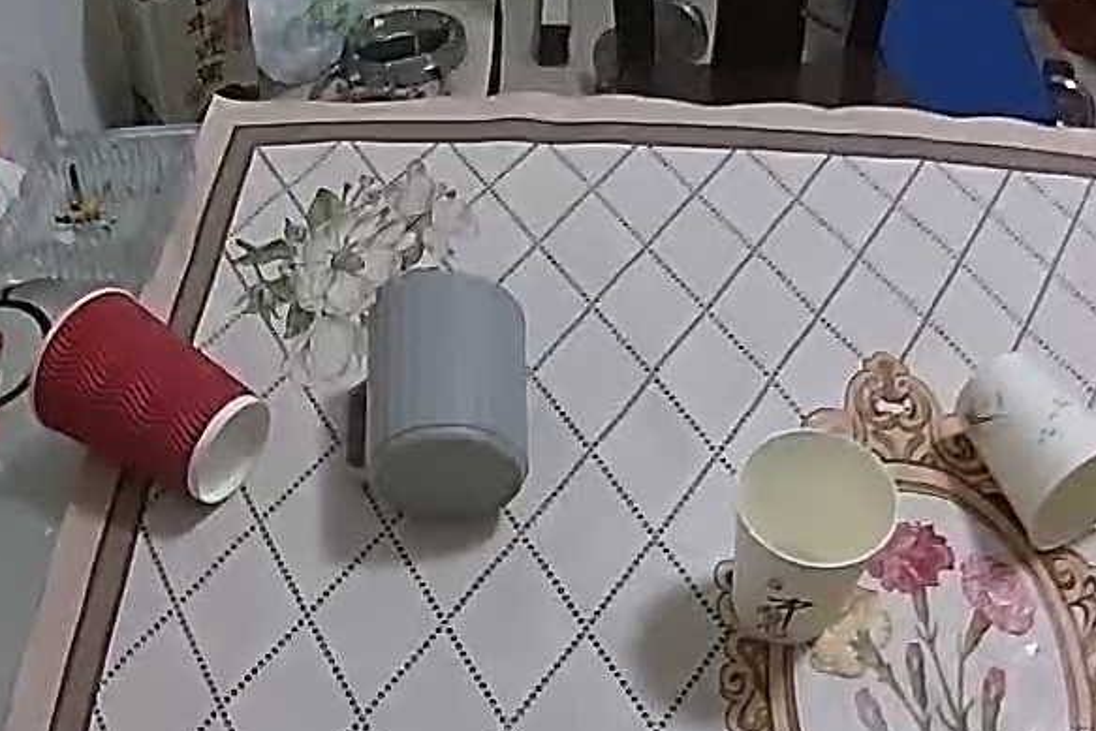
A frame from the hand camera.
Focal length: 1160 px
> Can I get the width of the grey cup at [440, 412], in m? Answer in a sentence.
I'd say 0.082 m.
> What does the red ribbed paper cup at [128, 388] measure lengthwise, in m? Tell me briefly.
Around 0.125 m long.
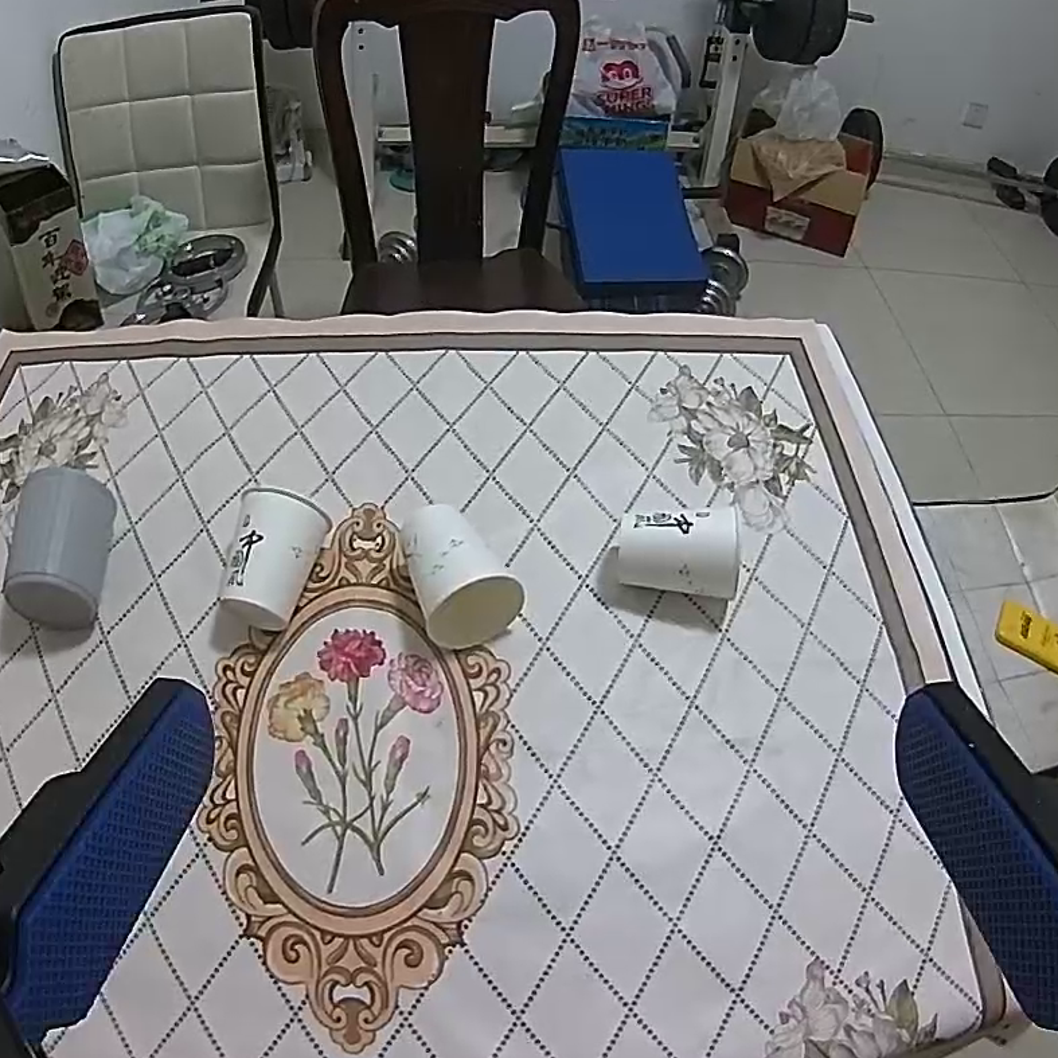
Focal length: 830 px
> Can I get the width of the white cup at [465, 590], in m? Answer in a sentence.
I'd say 0.063 m.
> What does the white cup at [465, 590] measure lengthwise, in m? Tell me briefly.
Around 0.102 m long.
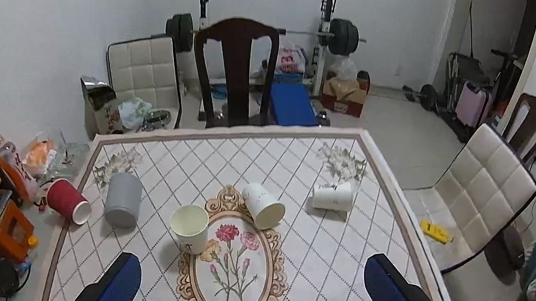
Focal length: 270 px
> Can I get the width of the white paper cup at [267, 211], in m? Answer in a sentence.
I'd say 0.059 m.
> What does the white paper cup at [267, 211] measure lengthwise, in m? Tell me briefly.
Around 0.101 m long.
